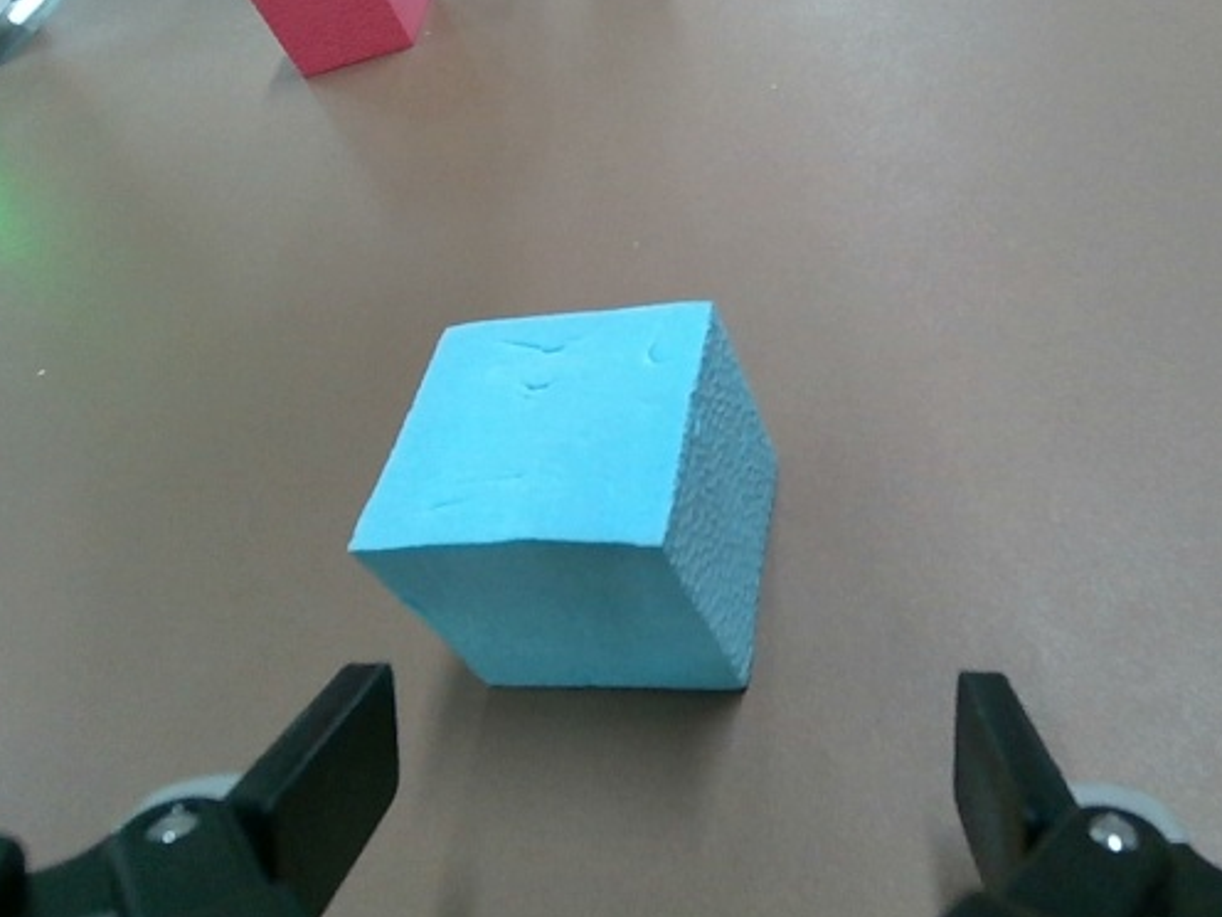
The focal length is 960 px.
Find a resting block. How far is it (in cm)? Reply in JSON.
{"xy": [570, 506], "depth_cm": 17.0}
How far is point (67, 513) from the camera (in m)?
0.291
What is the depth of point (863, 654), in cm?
20.0
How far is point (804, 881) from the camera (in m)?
0.174
